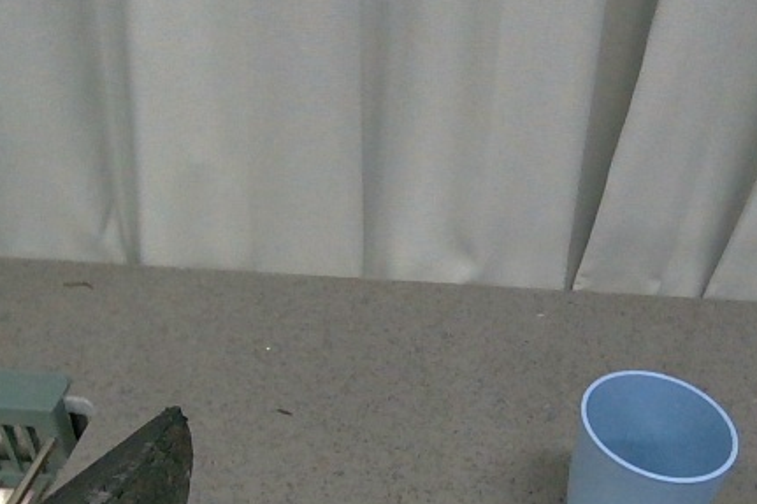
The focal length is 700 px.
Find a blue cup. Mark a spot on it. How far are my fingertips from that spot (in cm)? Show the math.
Where the fingertips would meet: at (475, 453), depth ≈ 10.2 cm
Blue cup: at (657, 443), depth ≈ 40.1 cm
Ahead = object depth - fingertip depth = 40.1 - 10.2 = 29.9 cm
Right of the fingertips ≈ 13.1 cm
Down from the fingertips ≈ 5.7 cm
Straight-line distance = sqrt(ahead^2 + right^2 + down^2) = sqrt(29.9^2 + 13.1^2 + 5.7^2) = 33.1 cm
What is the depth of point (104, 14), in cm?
54.0
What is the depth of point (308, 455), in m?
0.47
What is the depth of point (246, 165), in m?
0.60
